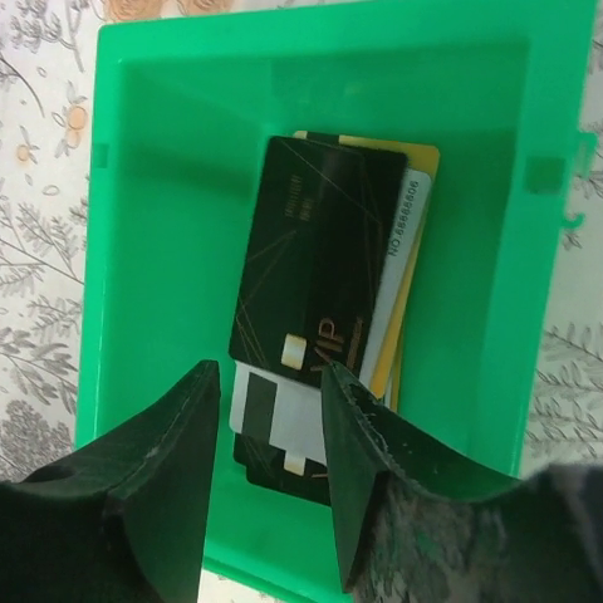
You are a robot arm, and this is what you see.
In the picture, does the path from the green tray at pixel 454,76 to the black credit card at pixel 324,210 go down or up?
down

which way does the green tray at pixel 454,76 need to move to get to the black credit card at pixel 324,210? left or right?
left

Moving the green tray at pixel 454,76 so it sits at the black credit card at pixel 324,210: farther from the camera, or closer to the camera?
farther

